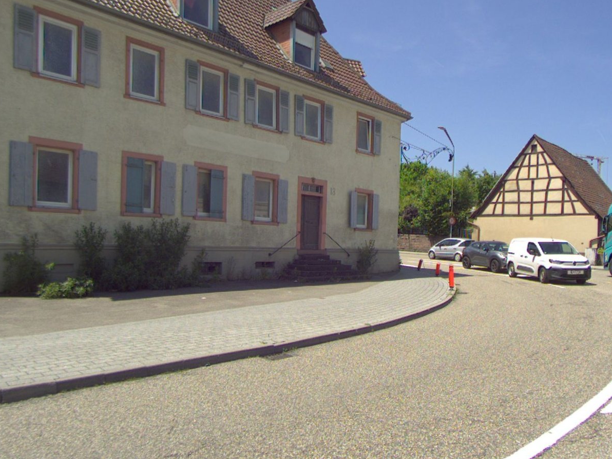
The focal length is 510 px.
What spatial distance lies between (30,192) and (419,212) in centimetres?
3467

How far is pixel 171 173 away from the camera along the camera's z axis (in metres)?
15.2

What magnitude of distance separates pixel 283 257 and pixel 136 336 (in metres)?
11.3

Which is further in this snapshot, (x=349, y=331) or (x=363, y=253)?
(x=363, y=253)

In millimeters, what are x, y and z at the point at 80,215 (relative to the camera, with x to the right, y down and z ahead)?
(-5945, -343, 13314)

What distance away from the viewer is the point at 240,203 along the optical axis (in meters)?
17.1

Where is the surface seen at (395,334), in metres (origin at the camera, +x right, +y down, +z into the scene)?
(1.50, 1.69, 8.42)

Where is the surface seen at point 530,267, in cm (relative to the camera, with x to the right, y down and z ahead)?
(958, 158, 2163)

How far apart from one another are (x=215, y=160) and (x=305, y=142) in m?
4.37

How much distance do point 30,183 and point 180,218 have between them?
14.2 feet

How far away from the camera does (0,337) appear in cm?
712

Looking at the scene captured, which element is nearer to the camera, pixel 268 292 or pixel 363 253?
pixel 268 292

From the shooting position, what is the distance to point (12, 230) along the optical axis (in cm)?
1218

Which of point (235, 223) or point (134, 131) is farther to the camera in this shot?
point (235, 223)

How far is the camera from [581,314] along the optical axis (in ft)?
36.6

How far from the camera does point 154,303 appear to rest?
10.7 meters

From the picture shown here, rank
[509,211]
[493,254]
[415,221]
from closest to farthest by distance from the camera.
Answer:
[493,254] → [509,211] → [415,221]

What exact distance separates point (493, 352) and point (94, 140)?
36.8 feet

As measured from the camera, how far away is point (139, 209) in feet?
47.5

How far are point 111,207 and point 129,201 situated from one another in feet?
1.79

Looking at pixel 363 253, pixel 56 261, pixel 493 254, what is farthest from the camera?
pixel 493 254

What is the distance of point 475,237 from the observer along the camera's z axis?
129 feet

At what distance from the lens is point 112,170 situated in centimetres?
1394
